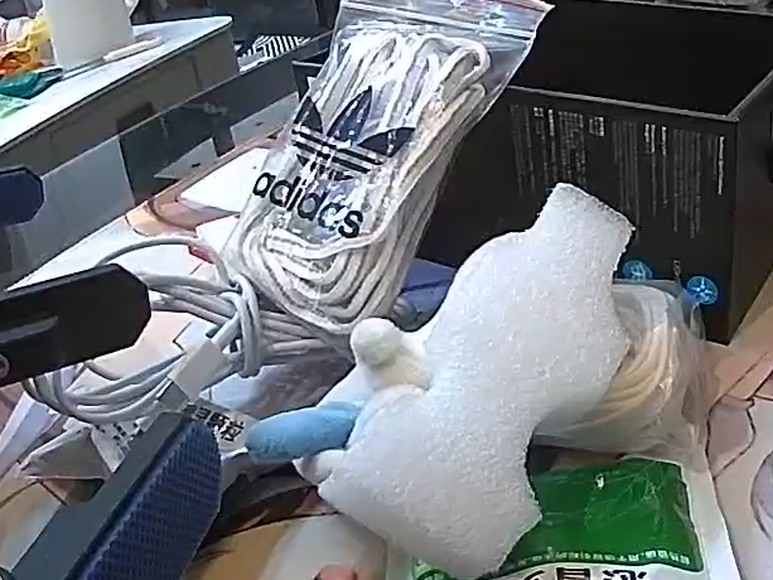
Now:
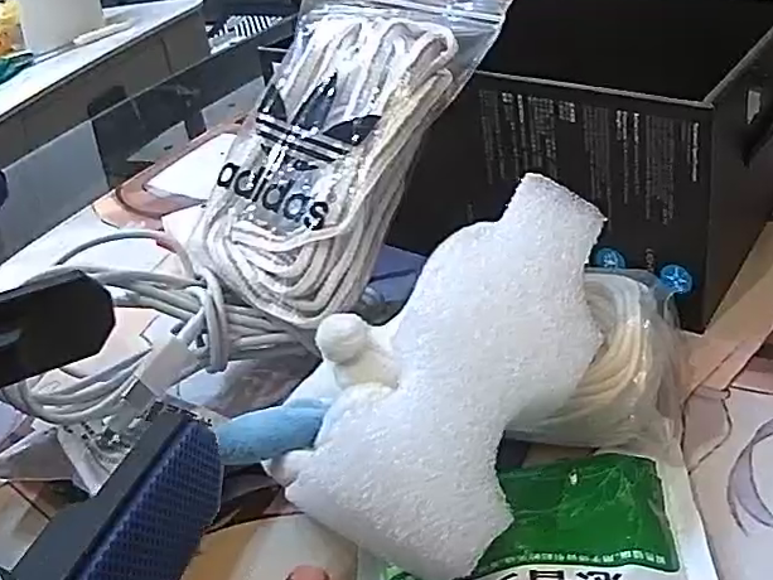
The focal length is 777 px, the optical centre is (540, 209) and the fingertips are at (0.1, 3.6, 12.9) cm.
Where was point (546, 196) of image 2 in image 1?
[576, 205]
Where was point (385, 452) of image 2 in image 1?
[416, 449]
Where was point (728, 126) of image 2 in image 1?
[752, 141]
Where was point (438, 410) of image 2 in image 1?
[469, 410]
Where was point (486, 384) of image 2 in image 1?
[518, 386]
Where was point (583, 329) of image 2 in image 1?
[611, 335]
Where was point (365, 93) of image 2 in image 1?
[399, 106]
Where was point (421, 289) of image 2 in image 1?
[454, 295]
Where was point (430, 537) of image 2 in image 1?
[459, 533]
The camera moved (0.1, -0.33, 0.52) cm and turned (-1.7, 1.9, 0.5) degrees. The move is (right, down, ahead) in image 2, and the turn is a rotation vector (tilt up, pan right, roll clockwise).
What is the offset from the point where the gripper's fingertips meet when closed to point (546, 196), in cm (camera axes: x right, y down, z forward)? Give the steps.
Same point in image 1: (576, 205)
Lens distortion: small
Corrected for the turn = (576, 205) rotated by (1.7, -1.9, -0.5) degrees = (550, 182)
Shift in y = 182 - 196 = -14 px
Pixels from centre = 182 - 209 = -27 px
Depth = (focal length × move down - pixels from centre × move ahead) / shift = (777 × (-0.33) - (-27) × 0.52) / (-14) = (-256.41 - (-14.04)) / (-14) = -242.37 / (-14) = 17.3 cm
Right of the camera = (x - centre x) × depth / focal length = (546 - 540) × 17.3 / 777 = 0.1 cm
Down from the camera = (y - centre y) × depth / focal length = (196 - 209) × 17.3 / 777 = -0.3 cm
From the fingertips = (right, down, depth) - fingertips = (0.1, -0.3, 17.3) - (0.1, 3.6, 12.9) = (0.0, -3.9, 4.4) cm
Would the fingertips close on that exact spot? no
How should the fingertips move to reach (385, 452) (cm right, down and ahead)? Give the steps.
Same point in image 1: (416, 449)
Lens distortion: small
Corrected for the turn = (416, 449) rotated by (1.7, -1.9, -0.5) degrees = (393, 426)
Shift in y = 426 - 452 = -26 px
Pixels from centre = 426 - 209 = 217 px
Depth = (focal length × move down - pixels from centre × move ahead) / shift = (777 × (-0.33) - 217 × 0.52) / (-26) = (-256.41 - 112.84) / (-26) = -369.25 / (-26) = 14.2 cm
Right of the camera ≈ -3.0 cm
Down from the camera ≈ 4.7 cm
From the fingertips = (right, down, depth) - fingertips = (-3.0, 4.7, 14.2) - (0.1, 3.6, 12.9) = (-3.1, 1.1, 1.3) cm
Would the fingertips close on that exact spot? maybe
